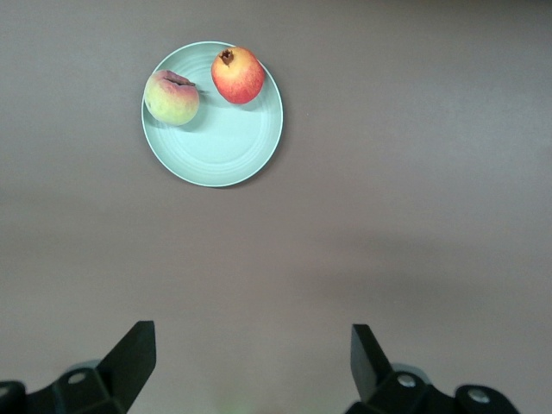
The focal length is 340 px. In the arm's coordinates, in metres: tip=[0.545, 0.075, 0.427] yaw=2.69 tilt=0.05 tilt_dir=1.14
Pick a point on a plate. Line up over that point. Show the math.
Plate: at (228, 141)
Where the gripper would land: (269, 202)
Gap right in the picture ~ -0.065 m
Gap up in the picture ~ 0.105 m
Picture right, in the arm's axes = (cos(yaw), sin(yaw)) = (cos(2.69), sin(2.69)) = (-0.900, 0.436)
Picture up, in the arm's axes = (-sin(yaw), cos(yaw)) = (-0.436, -0.900)
Move = gap right * picture right + gap up * picture up = -0.065 * (-0.900, 0.436) + 0.105 * (-0.436, -0.900) = (0.013, -0.123) m
New position = tip + move = (0.545, 0.075) + (0.013, -0.123) = (0.558, -0.048) m
Length of the move = sqrt(0.013**2 + (-0.123)**2) = 0.124 m
Lined up to begin with (within 0.02 m)? 0.124 >= 0.02, so no
